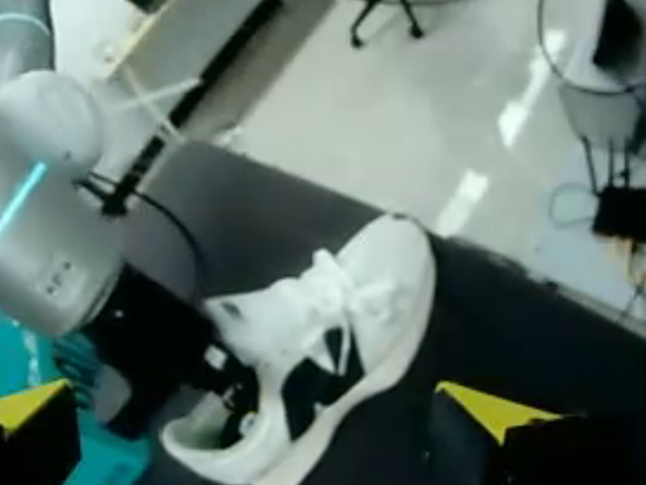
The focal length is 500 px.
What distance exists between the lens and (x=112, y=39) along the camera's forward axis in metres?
2.77

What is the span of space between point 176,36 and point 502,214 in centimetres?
260.6

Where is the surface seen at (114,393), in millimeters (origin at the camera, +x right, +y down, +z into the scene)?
(-145, 111, 325)

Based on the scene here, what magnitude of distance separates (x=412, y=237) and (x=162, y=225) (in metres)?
0.59

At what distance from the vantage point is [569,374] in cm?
32.7

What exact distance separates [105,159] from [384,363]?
10.064 feet

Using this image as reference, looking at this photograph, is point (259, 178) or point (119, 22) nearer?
point (259, 178)

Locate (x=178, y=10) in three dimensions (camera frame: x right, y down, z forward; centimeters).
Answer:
(-94.5, -155.7, 300.2)

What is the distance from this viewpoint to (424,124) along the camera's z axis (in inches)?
69.73

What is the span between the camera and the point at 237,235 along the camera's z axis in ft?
2.31

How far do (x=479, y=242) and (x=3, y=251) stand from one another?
4.245 feet

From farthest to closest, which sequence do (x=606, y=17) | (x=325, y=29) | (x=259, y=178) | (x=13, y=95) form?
(x=325, y=29), (x=606, y=17), (x=259, y=178), (x=13, y=95)

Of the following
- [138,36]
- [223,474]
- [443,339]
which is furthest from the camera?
[138,36]

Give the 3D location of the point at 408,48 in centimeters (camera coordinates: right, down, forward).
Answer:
(39.1, -83.9, 206.1)

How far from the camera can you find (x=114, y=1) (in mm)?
2696

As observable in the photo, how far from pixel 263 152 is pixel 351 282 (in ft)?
6.79

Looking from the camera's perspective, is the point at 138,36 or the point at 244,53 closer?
the point at 138,36

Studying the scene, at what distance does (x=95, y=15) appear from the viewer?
266.2cm

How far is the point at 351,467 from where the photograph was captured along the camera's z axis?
1.317 ft

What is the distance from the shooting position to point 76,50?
2.67 m

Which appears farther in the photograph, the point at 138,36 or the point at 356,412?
the point at 138,36

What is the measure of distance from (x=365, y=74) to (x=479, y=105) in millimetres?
708

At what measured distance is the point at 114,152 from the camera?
303.9cm
